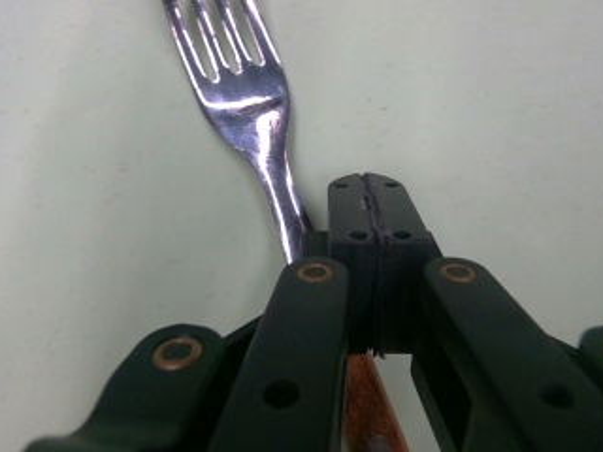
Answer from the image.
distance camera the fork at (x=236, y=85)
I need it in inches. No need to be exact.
5 in
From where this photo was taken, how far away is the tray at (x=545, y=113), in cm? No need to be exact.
11 cm
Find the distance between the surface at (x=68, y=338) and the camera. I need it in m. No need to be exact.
0.11 m
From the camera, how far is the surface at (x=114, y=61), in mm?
114 mm
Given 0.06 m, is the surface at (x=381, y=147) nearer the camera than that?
no
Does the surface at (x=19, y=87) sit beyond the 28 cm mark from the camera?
no
